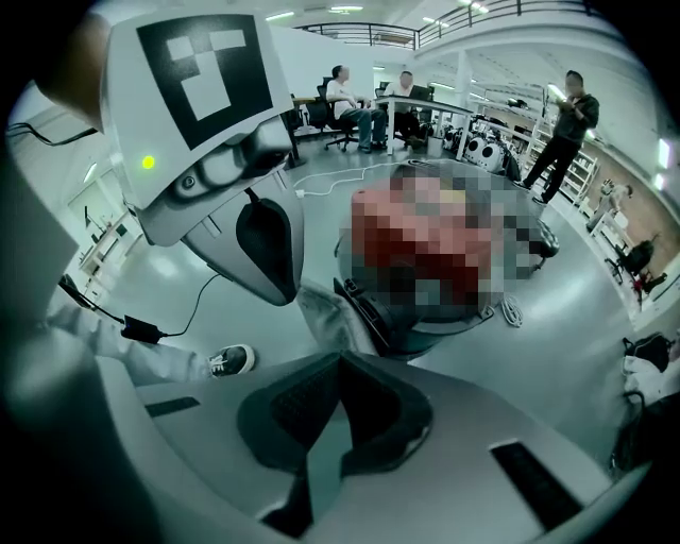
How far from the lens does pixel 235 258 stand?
0.088 meters

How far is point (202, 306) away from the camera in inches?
22.14

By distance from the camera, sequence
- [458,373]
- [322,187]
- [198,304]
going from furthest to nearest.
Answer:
[322,187]
[198,304]
[458,373]

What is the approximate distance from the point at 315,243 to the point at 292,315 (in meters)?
0.351

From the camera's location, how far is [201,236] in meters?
0.068

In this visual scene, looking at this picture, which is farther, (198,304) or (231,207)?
(198,304)

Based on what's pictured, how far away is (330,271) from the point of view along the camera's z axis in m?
0.632

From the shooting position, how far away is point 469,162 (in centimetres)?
179.3

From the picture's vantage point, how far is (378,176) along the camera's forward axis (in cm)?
119.5

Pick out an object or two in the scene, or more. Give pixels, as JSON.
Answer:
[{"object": "dust bag", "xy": [322, 313]}]

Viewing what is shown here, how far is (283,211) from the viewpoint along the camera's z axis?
111 mm

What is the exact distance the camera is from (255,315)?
53.4 cm

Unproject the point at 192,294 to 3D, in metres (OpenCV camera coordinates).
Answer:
(-0.711, 0.119, 0.600)

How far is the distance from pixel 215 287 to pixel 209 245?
2.443 feet

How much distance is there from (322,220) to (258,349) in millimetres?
675

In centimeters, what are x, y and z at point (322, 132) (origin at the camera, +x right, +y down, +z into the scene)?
(-38.6, -279.2, 265.0)

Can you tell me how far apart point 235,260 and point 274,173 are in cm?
6.4

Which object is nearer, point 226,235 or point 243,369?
point 226,235
